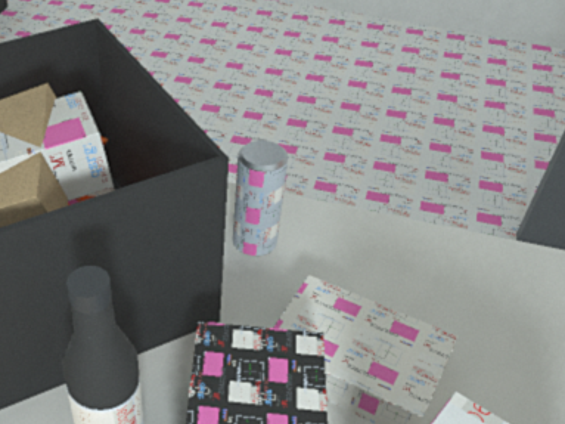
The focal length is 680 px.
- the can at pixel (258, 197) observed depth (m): 0.744
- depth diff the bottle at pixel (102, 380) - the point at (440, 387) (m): -0.215
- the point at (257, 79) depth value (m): 2.853
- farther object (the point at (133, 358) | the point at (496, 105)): point at (496, 105)
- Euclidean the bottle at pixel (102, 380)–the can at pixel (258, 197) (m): 0.314
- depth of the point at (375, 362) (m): 0.658
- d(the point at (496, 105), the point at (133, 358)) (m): 2.527
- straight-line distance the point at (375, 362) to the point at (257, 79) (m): 2.307
